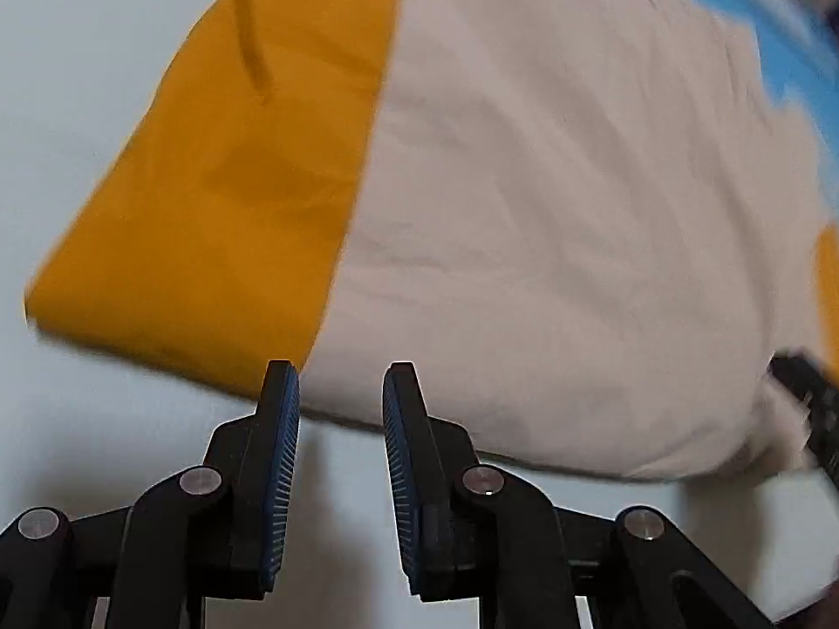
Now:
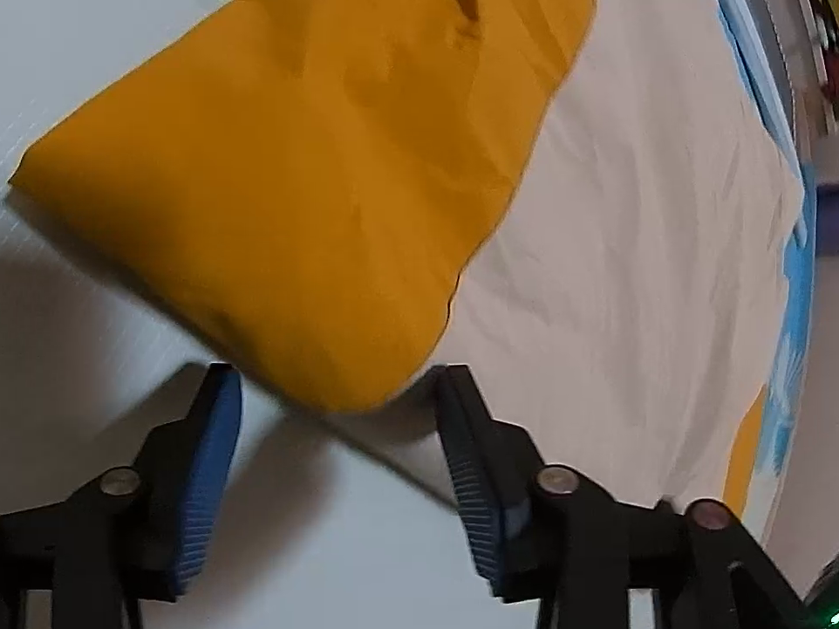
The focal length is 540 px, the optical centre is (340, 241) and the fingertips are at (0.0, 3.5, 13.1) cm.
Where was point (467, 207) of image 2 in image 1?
[323, 215]
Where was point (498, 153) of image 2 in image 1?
[330, 169]
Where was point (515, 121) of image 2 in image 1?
[343, 137]
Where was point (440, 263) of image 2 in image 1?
[316, 262]
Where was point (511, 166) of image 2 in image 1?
[348, 171]
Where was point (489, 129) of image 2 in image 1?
[315, 156]
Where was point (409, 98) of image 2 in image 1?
[244, 167]
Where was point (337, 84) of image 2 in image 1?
[189, 184]
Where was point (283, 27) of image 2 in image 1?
[143, 164]
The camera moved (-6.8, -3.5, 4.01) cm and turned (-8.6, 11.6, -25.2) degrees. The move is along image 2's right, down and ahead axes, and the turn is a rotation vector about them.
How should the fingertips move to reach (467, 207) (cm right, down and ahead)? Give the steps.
In image 1: (323, 215)
Lens distortion: small
Without the rotation = (323, 215) rotated by (8.6, -11.6, 25.2) degrees = (245, 104)
Parallax in x = 245 − 467 = -222 px
Pixels from centre = 245 − 340 = -95 px
Depth = (focal length × move right − pixels from centre × move ahead) / parallax = (540 × (-6.8) − (-95) × 4.01) / (-222) = (-3672 − (-380.95)) / (-222) = -3291.05 / (-222) = 14.8 cm
Right of the camera = (x − centre x) × depth / focal length = (467 − 340) × 14.8 / 540 = 3.5 cm
Down from the camera = (y − centre y) × depth / focal length = (207 − 241) × 14.8 / 540 = -0.9 cm
From the fingertips = (right, down, depth) − fingertips = (3.5, -0.9, 14.8) − (0.0, 3.5, 13.1) = (3.5, -4.4, 1.7) cm
Between the fingers? no
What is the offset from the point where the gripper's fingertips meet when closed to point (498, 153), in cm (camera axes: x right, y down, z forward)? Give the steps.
In image 1: (330, 169)
Lens distortion: small
Without the rotation = (330, 169) rotated by (8.6, -11.6, 25.2) degrees = (272, 63)
Parallax in x = 272 − 498 = -226 px
Pixels from centre = 272 − 340 = -68 px
Depth = (focal length × move right − pixels from centre × move ahead) / parallax = (540 × (-6.8) − (-68) × 4.01) / (-226) = (-3672 − (-272.68)) / (-226) = -3399.32 / (-226) = 15.0 cm
Right of the camera ≈ 4.6 cm
Down from the camera ≈ -2.5 cm
From the fingertips = (right, down, depth) − fingertips = (4.6, -2.5, 15.0) − (0.0, 3.5, 13.1) = (4.6, -6.0, 1.9) cm
Between the fingers? no
